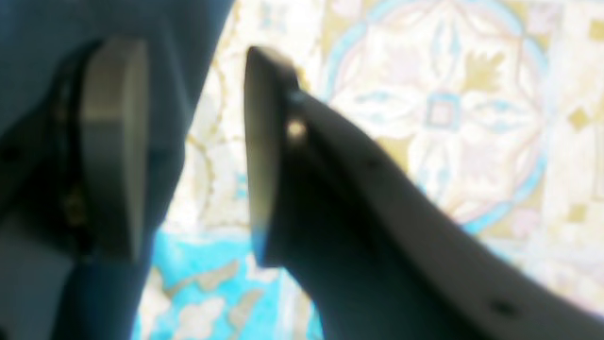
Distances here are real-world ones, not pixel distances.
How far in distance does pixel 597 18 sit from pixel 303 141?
0.562ft

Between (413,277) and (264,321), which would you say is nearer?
(413,277)

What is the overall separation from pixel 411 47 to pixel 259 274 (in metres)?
0.093

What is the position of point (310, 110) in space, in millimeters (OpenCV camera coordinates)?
(1, -10, 91)

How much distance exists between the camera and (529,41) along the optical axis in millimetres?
203

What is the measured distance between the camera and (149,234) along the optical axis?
0.164 meters

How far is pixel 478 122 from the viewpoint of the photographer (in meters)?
0.200

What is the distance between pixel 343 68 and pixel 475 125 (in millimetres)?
52

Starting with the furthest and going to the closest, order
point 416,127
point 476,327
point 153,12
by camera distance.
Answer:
point 416,127, point 153,12, point 476,327

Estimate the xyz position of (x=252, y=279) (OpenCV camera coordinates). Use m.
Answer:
(-0.017, 0.036, 0.178)

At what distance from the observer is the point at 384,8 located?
0.183 metres

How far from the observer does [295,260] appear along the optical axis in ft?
0.318

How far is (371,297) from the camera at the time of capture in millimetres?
74

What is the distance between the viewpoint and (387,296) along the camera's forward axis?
2.74 inches

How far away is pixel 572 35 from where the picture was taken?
0.209 m

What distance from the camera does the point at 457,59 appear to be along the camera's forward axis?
19.4cm

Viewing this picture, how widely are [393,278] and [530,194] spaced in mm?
158

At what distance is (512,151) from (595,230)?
4.5cm

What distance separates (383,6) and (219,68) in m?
0.061

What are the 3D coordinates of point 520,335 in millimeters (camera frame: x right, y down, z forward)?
(20, 15, 56)

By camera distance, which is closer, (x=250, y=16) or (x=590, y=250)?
(x=250, y=16)

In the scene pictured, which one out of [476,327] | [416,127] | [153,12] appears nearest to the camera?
[476,327]

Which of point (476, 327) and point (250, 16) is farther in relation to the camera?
point (250, 16)
